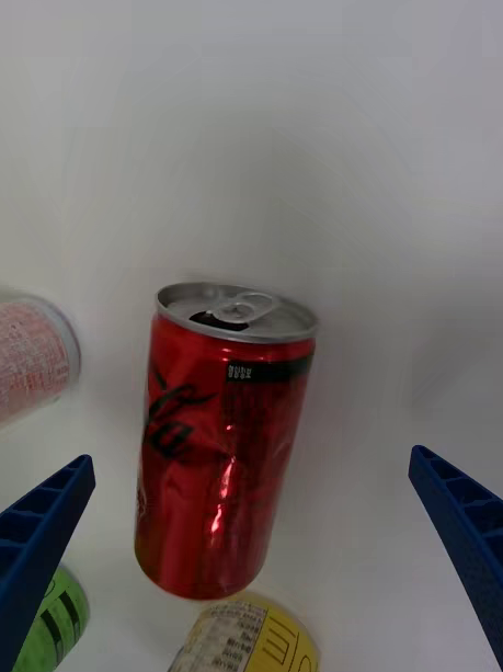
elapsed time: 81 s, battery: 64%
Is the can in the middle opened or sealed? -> Opened
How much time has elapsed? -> The elapsed time is 81 s.
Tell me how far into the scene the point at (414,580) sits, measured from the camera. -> 0.170 metres.
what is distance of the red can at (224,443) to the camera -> 0.126 metres.
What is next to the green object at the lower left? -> A blue gripper finger
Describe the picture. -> Several drink cans lie on a plain white surface, seen between two blue gripper fingers.
